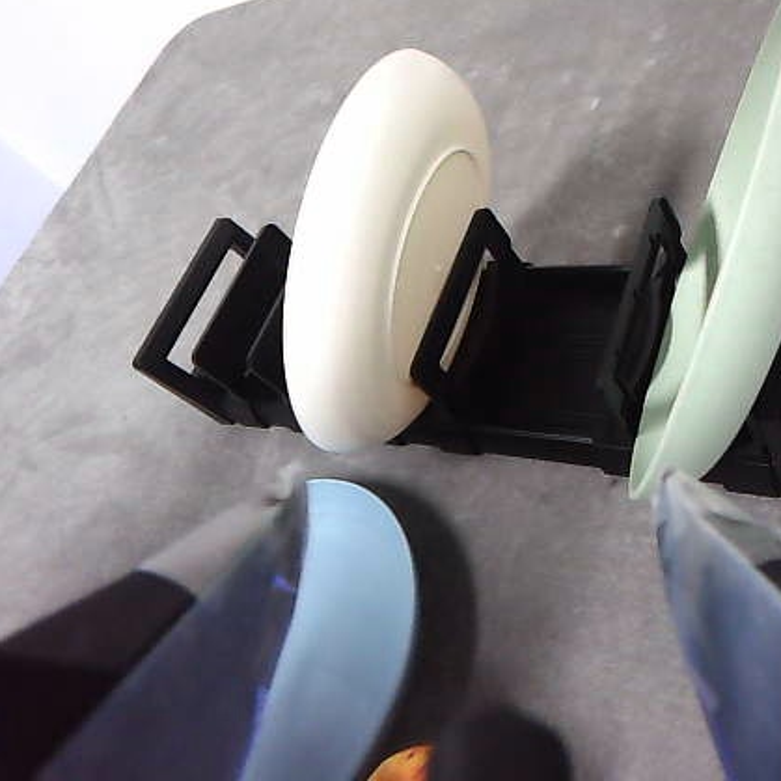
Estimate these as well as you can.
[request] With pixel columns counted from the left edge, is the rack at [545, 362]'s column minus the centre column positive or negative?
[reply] positive
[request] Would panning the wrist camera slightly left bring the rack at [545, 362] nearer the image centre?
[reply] no
